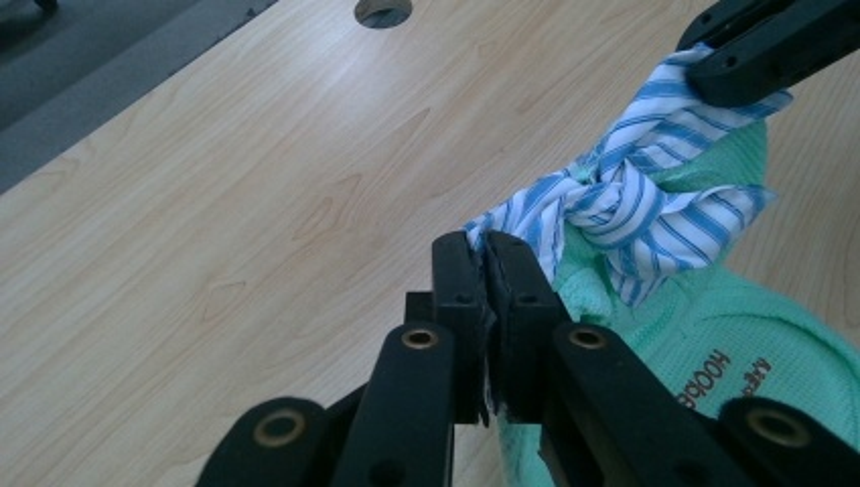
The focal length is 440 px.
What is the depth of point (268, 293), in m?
0.258
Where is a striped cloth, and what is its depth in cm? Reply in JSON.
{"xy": [662, 232], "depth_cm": 11.7}
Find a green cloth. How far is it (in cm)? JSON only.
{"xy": [714, 327], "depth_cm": 20.7}
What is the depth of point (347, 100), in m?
0.322
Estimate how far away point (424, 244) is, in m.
0.266
